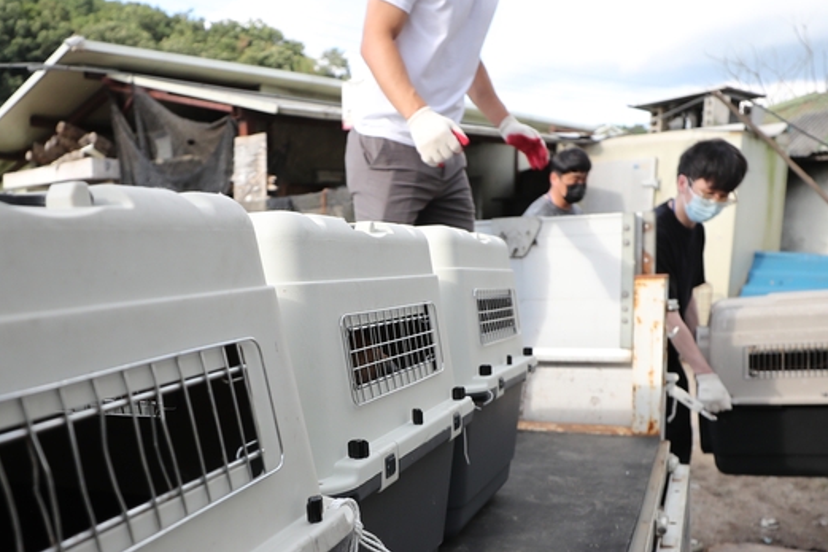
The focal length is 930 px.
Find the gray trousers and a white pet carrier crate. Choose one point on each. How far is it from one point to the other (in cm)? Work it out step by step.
Gray trousers: pixel (406, 185), depth: about 233.0 cm
White pet carrier crate: pixel (369, 392), depth: about 159.0 cm
Difference across the image: about 53.7 cm
Depth difference = 233.0 - 159.0 = 74.0 cm
Straight-line distance = sqrt(difference across the image^2 + depth difference^2) = sqrt(53.7^2 + 74.0^2) = 91.4 cm
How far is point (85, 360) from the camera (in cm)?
105.3
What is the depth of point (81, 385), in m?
1.048
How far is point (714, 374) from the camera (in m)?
2.888
